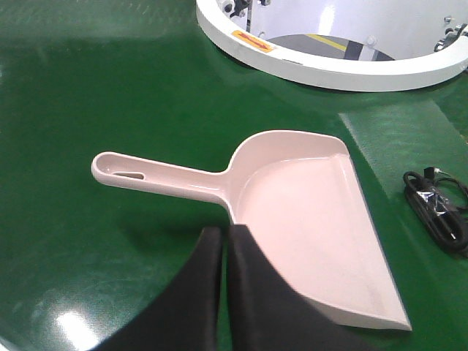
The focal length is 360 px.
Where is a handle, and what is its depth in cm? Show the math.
Pixel: (112, 168)
Edge pixels: (91, 165), (223, 189)
Span in the image = √((223 - 91)² + (189 - 165)²) = 134 px
Real span ≈ 12.0 cm
Distance = focal length × real span / span in the image = 360 × 12.0 / 134 = 32.2 cm
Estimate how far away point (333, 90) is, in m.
0.576
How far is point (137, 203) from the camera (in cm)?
40.7
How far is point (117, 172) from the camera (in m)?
0.323
